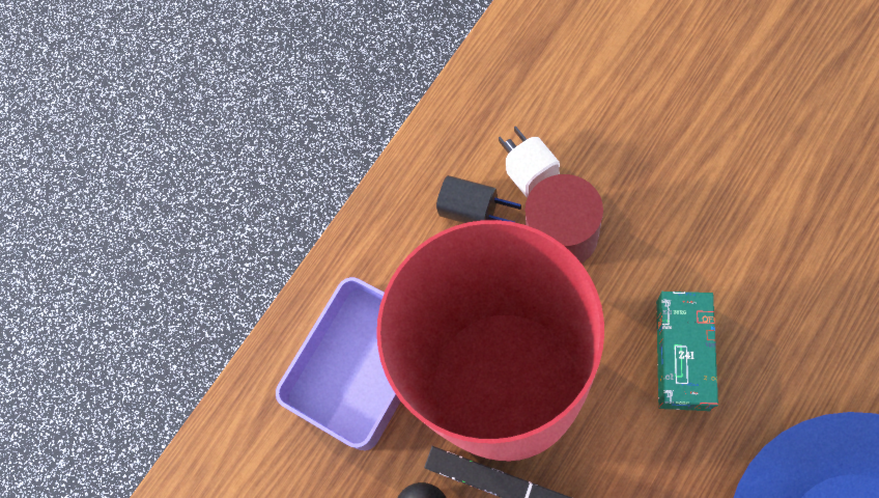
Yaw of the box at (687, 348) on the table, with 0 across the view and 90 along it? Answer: 86°
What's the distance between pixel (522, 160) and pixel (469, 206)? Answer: 4.6 cm
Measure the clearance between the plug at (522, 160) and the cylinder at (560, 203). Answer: 0.8 cm
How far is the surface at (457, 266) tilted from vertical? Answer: 1°
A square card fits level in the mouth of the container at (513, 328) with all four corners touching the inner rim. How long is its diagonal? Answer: 9.6 cm
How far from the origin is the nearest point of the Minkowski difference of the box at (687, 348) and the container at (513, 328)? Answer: 4.6 cm
